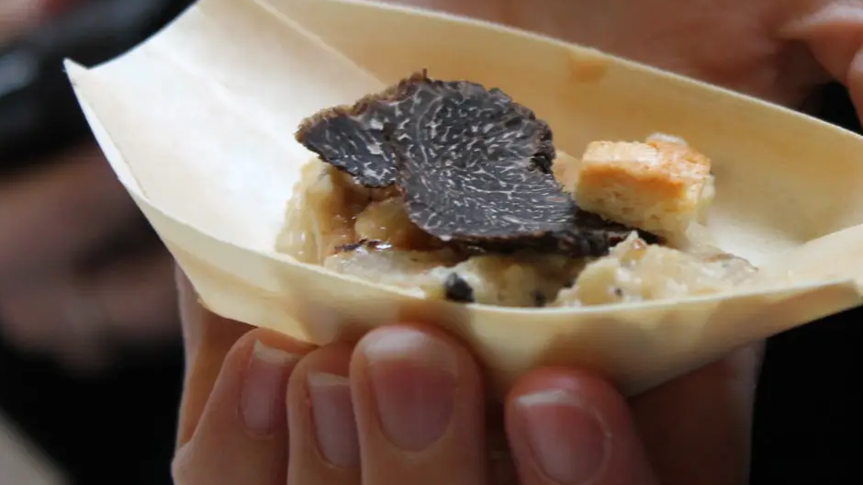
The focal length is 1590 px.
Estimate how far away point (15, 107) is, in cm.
33.9
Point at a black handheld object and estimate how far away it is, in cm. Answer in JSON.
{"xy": [36, 77], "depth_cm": 33.2}
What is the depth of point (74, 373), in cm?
38.5
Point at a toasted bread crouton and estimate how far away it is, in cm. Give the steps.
Position in the image: (646, 185)
Endpoints: (577, 174), (712, 194)
Size in the image = sqrt((712 - 577)^2 + (194 - 174)^2) = 136 px
True size: about 1.7 cm
Distance = focal length * true size / size in the image = 1590 * 1.7 / 136 = 19.9 cm
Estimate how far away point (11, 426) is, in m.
0.378
